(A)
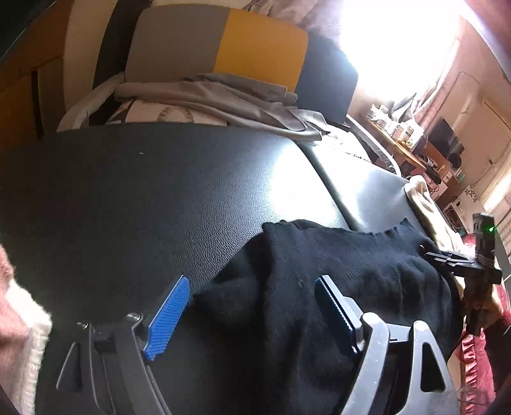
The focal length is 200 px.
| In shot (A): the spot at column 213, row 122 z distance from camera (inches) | 21.1 |
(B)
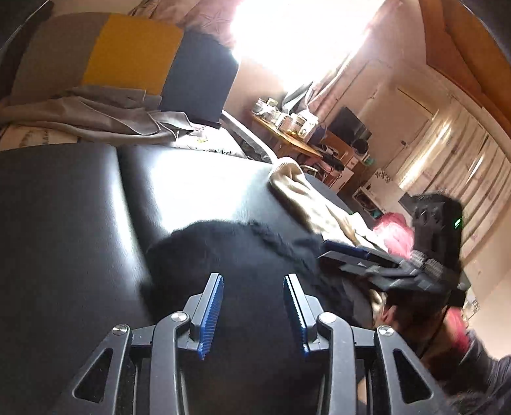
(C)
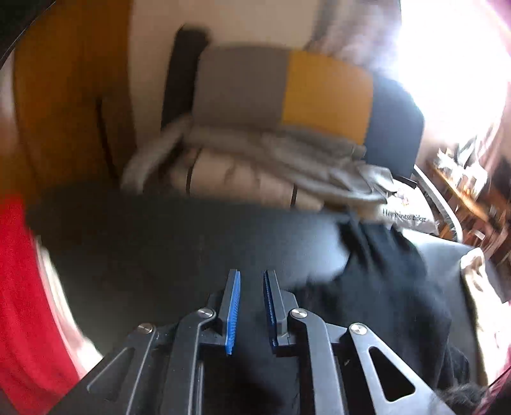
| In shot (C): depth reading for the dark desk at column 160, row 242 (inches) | 11.3 |
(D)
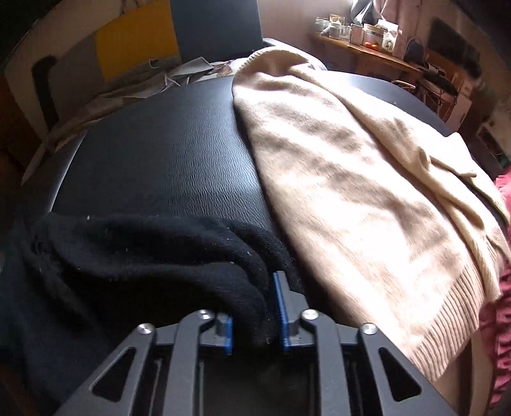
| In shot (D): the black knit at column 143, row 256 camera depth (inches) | 4.5 |
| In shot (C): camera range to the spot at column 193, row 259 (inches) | 10.9 |
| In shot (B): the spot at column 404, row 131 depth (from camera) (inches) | 84.3 |
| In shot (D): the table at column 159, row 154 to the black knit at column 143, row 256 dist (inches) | 5.9 |
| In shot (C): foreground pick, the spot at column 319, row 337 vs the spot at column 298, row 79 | spot at column 319, row 337 |
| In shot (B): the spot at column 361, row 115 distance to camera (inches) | 93.2 |
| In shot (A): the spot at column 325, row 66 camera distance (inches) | 26.9 |
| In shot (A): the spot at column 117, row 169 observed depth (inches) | 8.0 |
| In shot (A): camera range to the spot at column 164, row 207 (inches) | 7.6 |
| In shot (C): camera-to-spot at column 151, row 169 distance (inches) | 19.8 |
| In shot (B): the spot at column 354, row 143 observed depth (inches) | 90.8 |
